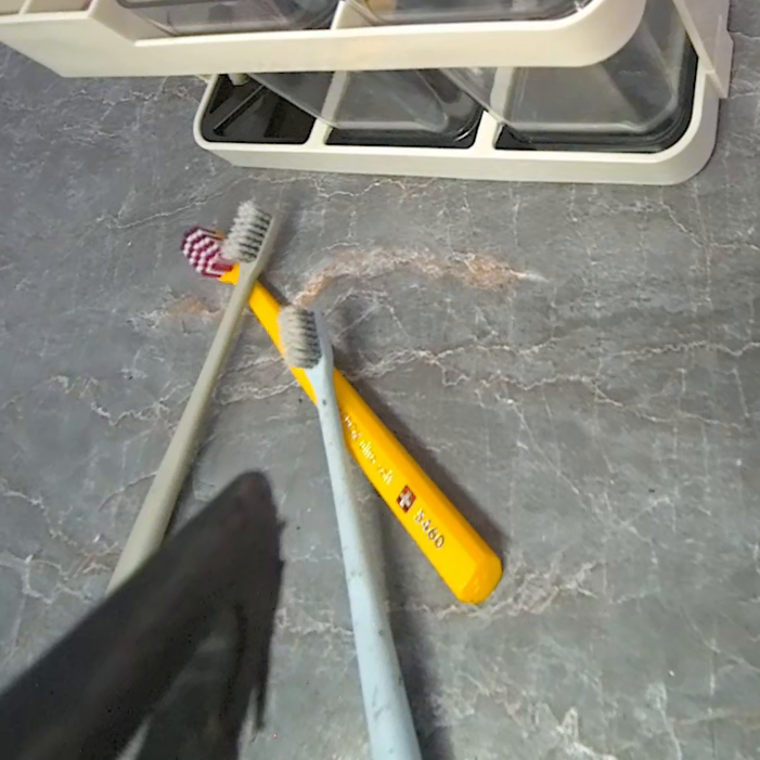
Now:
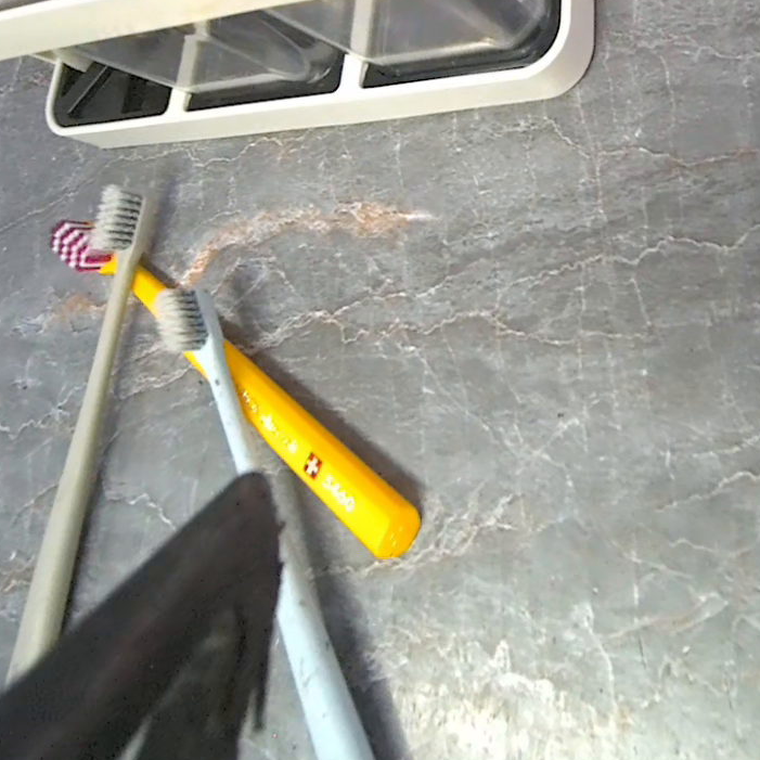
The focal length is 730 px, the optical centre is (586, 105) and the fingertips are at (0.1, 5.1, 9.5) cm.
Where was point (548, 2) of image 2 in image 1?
[681, 97]
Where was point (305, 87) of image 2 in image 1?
[441, 139]
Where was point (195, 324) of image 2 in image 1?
[312, 344]
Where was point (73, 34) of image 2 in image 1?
[271, 63]
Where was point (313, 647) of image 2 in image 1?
[386, 679]
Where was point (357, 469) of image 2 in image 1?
[446, 510]
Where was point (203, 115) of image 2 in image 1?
[340, 150]
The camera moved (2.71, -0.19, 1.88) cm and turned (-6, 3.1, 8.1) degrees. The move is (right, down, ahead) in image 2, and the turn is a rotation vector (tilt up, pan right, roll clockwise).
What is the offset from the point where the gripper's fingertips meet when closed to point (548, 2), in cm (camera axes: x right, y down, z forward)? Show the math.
Same point in image 1: (681, 97)
Lens distortion: small
Without the rotation = (681, 97) rotated by (6, -3.1, -8.1) degrees = (634, 10)
Disparity in x = 634 - 548 = 86 px
Pixels from centre = 634 - 586 = 48 px
Depth = (focal length * move right - pixels from centre * move ahead) / disparity = (730 * 2.71 - 48 * 1.88) / 86 = (1978.3 - 90.24) / 86 = 1888.06 / 86 = 22.0 cm
Right of the camera: about -1.2 cm
Down from the camera: about -2.9 cm
Offset = (right, down, depth) - fingertips = (-1.2, -2.9, 22.0) - (0.1, 5.1, 9.5) = (-1.3, -8.0, 12.5) cm
Between the fingers? no
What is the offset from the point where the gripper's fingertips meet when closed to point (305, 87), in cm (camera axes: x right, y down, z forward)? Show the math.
Same point in image 1: (441, 139)
Lens distortion: small
Without the rotation = (441, 139) rotated by (6, -3.1, -8.1) degrees = (401, 86)
Disparity in x = 401 - 305 = 96 px
Pixels from centre = 401 - 586 = -185 px
Depth = (focal length * move right - pixels from centre * move ahead) / disparity = (730 * 2.71 - (-185) * 1.88) / 96 = (1978.3 - (-347.8)) / 96 = 2326.1 / 96 = 24.2 cm
Right of the camera = (x - centre x) * depth / focal length = (305 - 586) * 24.2 / 730 = -9.3 cm
Down from the camera = (y - centre y) * depth / focal length = (87 - 105) * 24.2 / 730 = -0.6 cm
Offset = (right, down, depth) - fingertips = (-9.3, -0.6, 24.2) - (0.1, 5.1, 9.5) = (-9.4, -5.7, 14.7) cm
Between the fingers? no
